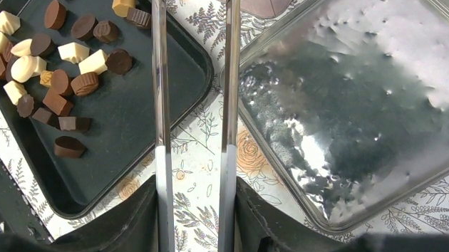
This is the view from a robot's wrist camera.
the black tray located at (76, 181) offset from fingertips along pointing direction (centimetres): 11.9
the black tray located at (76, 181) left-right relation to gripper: left
